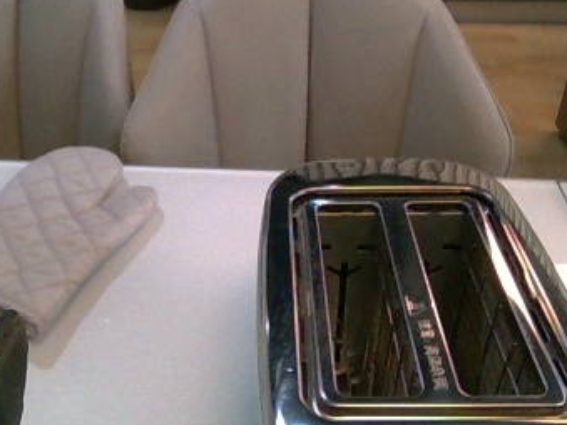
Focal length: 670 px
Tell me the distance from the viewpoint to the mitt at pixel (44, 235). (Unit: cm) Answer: ~63.5 cm
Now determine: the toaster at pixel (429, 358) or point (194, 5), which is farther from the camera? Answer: point (194, 5)
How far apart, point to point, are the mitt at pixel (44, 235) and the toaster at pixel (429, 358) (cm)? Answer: ~44.4 cm
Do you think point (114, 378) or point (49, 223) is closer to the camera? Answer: point (114, 378)
